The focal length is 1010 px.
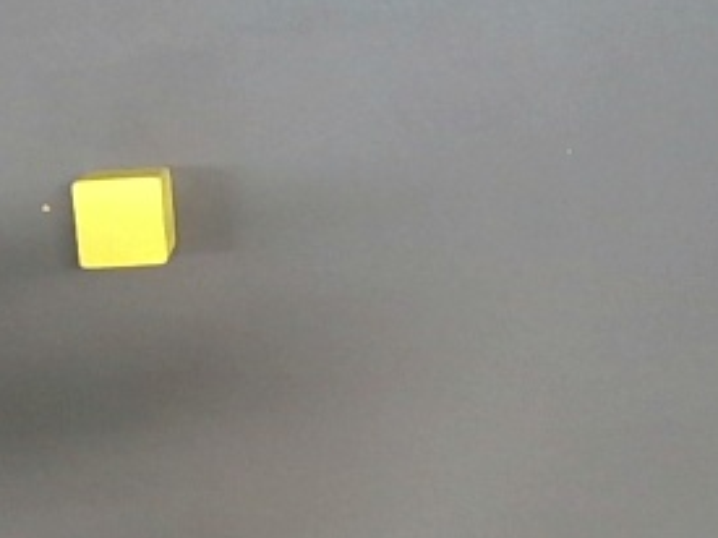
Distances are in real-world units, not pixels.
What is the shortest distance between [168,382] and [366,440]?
5.02 inches

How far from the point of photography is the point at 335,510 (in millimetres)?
644

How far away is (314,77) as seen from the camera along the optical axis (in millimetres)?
581

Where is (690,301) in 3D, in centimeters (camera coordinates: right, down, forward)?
(19.7, 1.9, 61.9)

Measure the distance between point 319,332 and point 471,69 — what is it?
0.181m

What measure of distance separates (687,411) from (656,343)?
0.159ft

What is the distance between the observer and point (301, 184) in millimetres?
595

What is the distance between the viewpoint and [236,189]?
0.595 meters

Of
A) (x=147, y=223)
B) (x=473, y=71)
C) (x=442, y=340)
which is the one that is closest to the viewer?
(x=147, y=223)

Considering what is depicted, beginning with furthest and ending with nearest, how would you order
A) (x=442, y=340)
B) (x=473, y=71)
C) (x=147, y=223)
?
1. (x=442, y=340)
2. (x=473, y=71)
3. (x=147, y=223)

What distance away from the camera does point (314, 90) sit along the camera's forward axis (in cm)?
58.3

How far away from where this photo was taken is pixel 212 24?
22.51 inches

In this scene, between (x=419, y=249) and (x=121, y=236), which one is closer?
(x=121, y=236)

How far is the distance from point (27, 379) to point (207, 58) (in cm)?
22.8

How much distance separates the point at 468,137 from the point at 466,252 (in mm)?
69

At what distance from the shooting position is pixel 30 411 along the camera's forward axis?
2.046ft

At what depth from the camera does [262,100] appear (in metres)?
0.583

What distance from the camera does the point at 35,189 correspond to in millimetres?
591

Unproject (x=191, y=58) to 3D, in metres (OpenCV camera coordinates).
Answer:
(-0.097, -0.122, 0.576)

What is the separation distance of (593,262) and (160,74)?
0.915 ft

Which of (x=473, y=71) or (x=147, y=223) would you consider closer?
(x=147, y=223)

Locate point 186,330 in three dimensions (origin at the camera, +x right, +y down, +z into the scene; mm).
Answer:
(-106, 37, 614)
